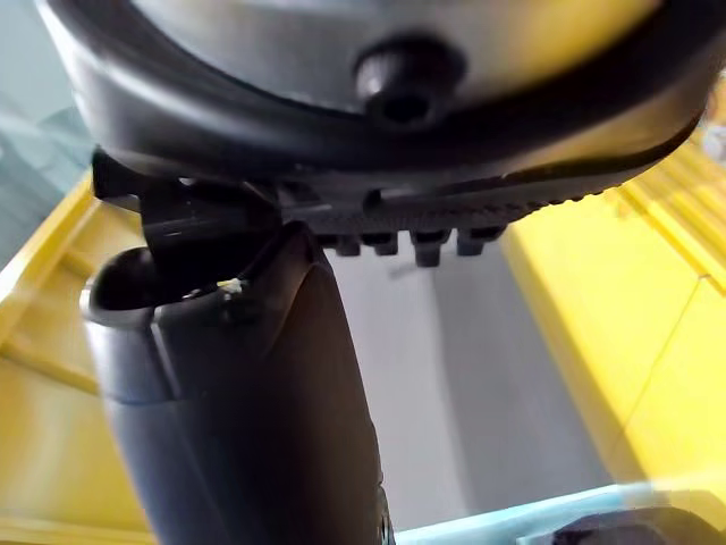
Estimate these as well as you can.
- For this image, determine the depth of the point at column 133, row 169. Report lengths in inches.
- 2.5in
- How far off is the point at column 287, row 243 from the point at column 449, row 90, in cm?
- 3.7cm
